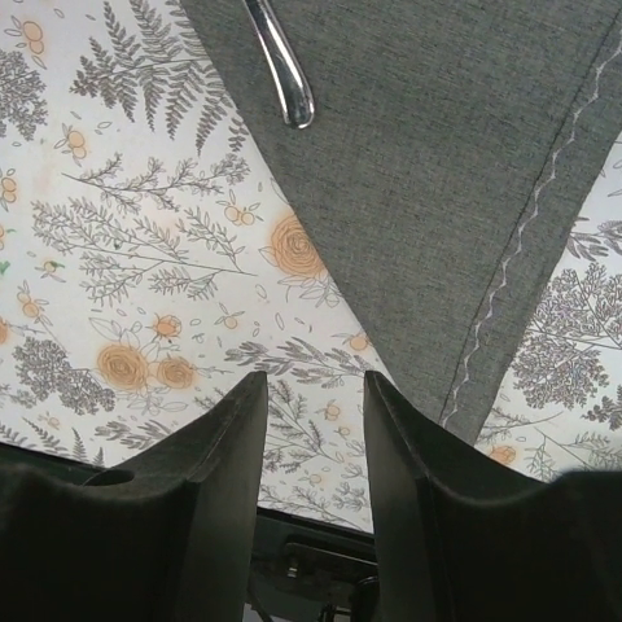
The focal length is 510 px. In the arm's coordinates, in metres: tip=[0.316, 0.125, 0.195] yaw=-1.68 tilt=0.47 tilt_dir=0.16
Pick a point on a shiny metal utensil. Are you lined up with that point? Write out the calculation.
Shiny metal utensil: at (297, 103)
Spot straight below the gripper: (357, 229)
Gap right in the picture ≈ -0.035 m
Gap up in the picture ≈ 0.072 m
Picture right, in the arm's axes = (cos(yaw), sin(yaw)) = (cos(-1.68), sin(-1.68)) = (-0.109, -0.994)
Picture up, in the arm's axes = (-sin(yaw), cos(yaw)) = (0.994, -0.109)
Move = gap right × picture right + gap up × picture up = -0.035 × (-0.109, -0.994) + 0.072 × (0.994, -0.109) = (0.075, 0.027) m
New position = tip + move = (0.316, 0.125) + (0.075, 0.027) = (0.391, 0.152) m
Length of the move = √(0.075² + 0.027²) = 0.080 m
Lined up (within 0.02 m)? 0.080 ≥ 0.02, so no
